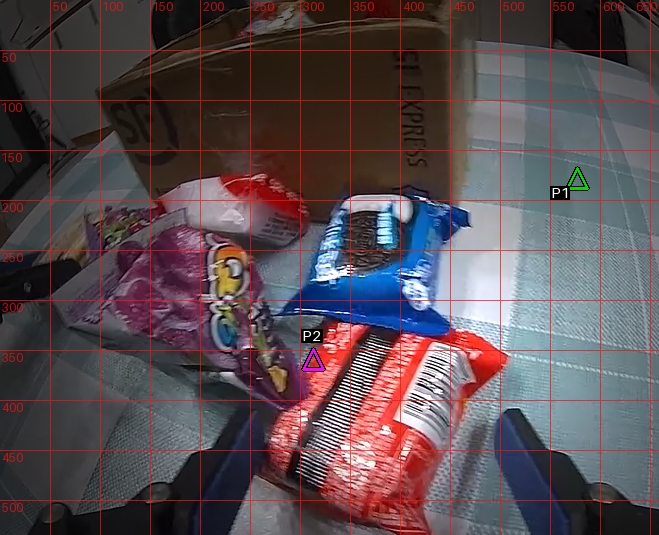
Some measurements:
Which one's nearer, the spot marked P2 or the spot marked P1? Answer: spot marked P2
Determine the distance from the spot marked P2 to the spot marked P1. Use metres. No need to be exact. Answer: 0.19
